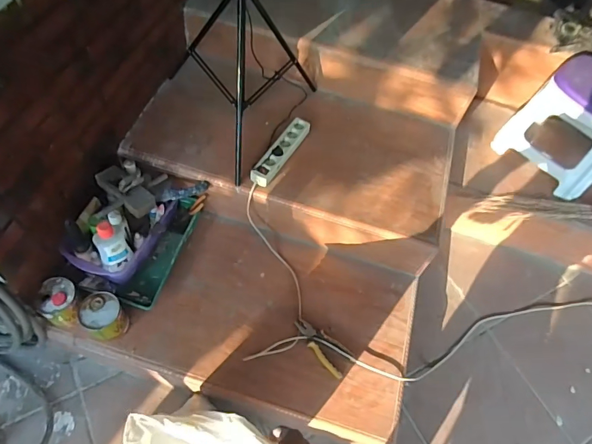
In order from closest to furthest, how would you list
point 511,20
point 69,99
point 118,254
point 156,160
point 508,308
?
1. point 69,99
2. point 118,254
3. point 156,160
4. point 508,308
5. point 511,20

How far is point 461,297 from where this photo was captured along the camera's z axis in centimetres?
140.8

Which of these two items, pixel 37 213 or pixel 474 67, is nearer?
pixel 37 213

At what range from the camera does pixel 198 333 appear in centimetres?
110.3

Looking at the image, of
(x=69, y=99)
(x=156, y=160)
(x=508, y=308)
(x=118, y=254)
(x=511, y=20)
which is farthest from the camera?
(x=511, y=20)

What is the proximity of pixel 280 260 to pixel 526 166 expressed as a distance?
0.880 meters

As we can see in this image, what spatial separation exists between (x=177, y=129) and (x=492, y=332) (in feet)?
3.923

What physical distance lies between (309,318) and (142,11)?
0.959 m

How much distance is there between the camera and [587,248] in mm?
1417

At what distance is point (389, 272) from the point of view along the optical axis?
128.3cm

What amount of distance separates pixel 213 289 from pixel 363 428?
1.771ft

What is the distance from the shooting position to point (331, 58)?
1335 millimetres

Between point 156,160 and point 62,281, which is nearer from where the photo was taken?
point 62,281

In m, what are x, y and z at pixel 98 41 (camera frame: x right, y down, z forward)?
(-0.475, -0.434, 1.003)

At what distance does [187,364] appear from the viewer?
109.1 centimetres

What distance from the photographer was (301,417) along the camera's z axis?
3.585ft

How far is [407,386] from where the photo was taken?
123.9cm

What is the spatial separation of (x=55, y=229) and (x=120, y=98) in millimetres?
398

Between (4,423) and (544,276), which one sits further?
(544,276)

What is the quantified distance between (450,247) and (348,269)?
1.512ft

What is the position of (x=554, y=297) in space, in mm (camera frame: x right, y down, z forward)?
(892, 262, 1439)

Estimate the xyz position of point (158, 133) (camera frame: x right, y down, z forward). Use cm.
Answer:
(-41.8, -26.9, 126.6)

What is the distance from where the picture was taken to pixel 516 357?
1338 millimetres
